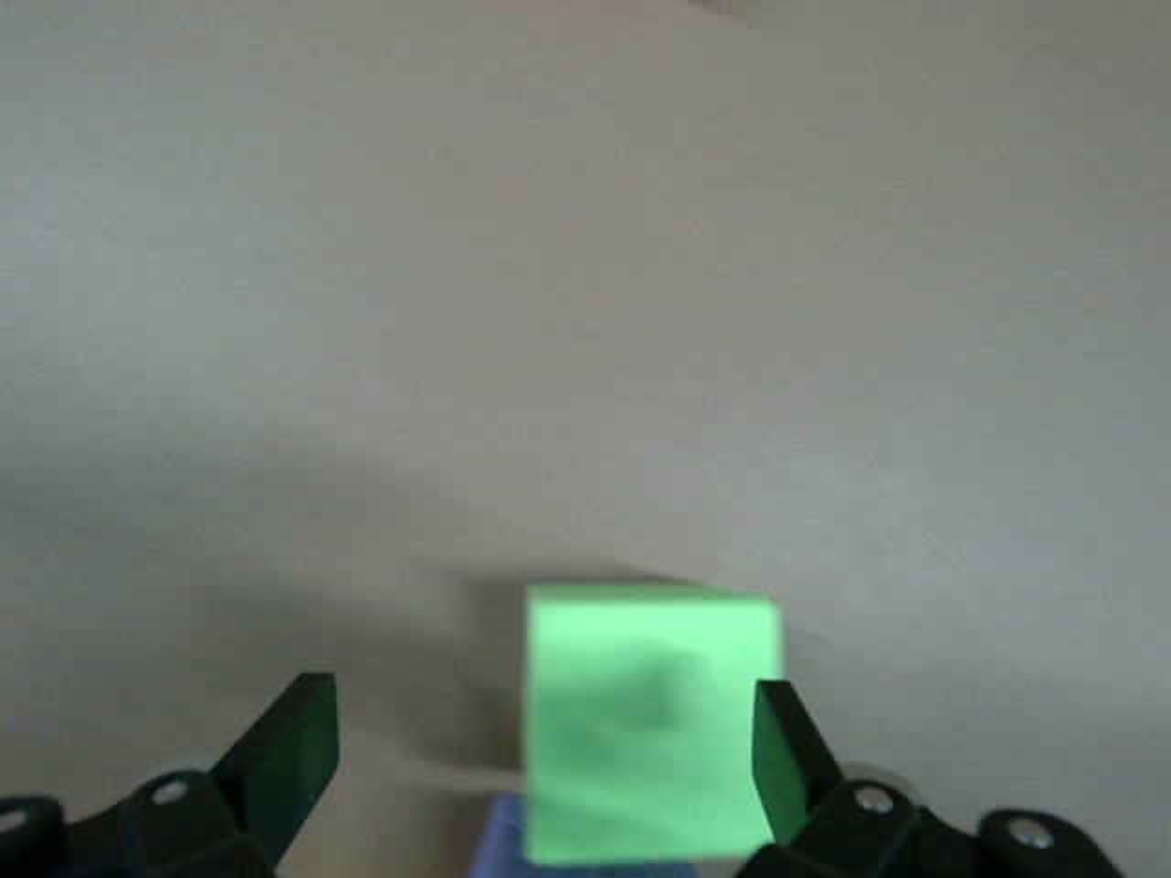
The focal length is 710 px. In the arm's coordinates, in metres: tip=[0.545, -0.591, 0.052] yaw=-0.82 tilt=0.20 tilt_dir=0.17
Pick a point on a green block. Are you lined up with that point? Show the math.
Green block: at (644, 672)
Where the gripper would land: (545, 707)
Gap right in the image ≈ 0.025 m
Gap up in the image ≈ 0.007 m
Image right, in the arm's axes = (cos(yaw), sin(yaw)) = (cos(-0.82), sin(-0.82)) = (0.682, -0.731)
Image up, in the arm's axes = (-sin(yaw), cos(yaw)) = (0.731, 0.682)
Move = gap right × image right + gap up × image up = 0.025 × (0.682, -0.731) + 0.007 × (0.731, 0.682) = (0.022, -0.014) m
New position = tip + move = (0.545, -0.591) + (0.022, -0.014) = (0.567, -0.605) m
Distance to move = √(0.022² + (-0.014)²) = 0.026 m
Lined up (within 0.02 m)? 0.026 ≥ 0.02, so no
